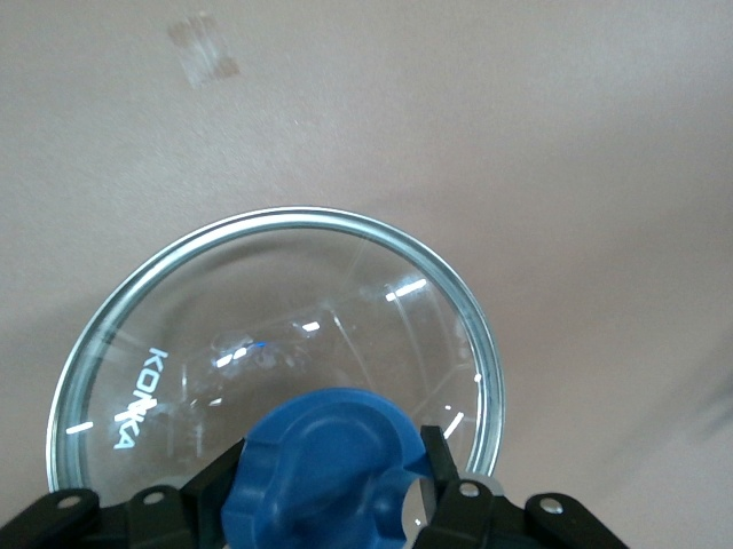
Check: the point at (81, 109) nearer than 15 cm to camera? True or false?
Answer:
false
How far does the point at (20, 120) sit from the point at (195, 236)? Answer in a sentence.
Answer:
The Euclidean distance from the point at (195, 236) to the point at (20, 120) measures 10.1 cm.
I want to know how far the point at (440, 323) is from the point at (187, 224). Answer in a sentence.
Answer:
The distance from the point at (440, 323) to the point at (187, 224) is 13.7 cm.
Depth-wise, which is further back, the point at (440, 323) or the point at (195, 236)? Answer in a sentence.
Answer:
Seen from the camera, of the point at (440, 323) and the point at (195, 236) the further one is the point at (440, 323).
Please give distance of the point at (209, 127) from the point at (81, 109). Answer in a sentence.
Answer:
The vector from the point at (209, 127) to the point at (81, 109) has a length of 5.4 cm.
